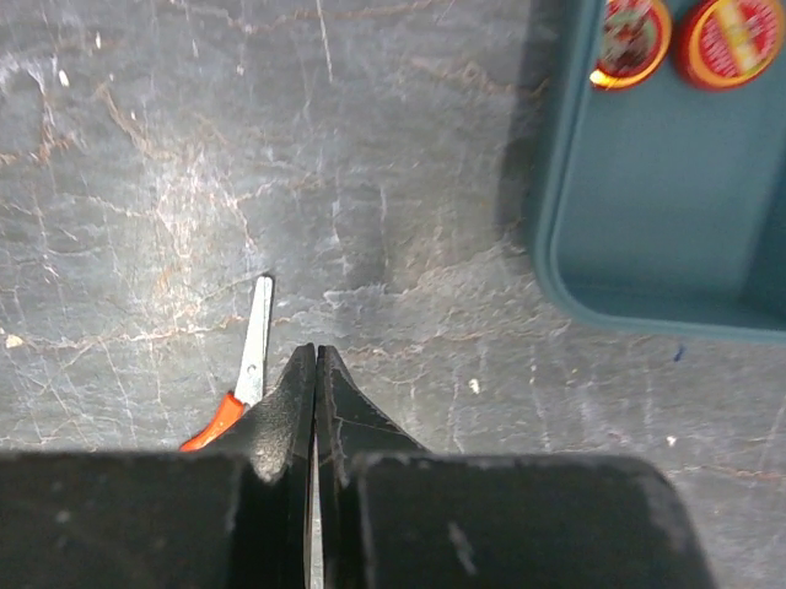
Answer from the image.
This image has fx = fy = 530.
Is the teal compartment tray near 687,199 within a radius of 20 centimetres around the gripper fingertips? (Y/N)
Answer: Y
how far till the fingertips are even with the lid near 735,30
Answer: 0.06 metres
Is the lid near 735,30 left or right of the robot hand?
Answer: right
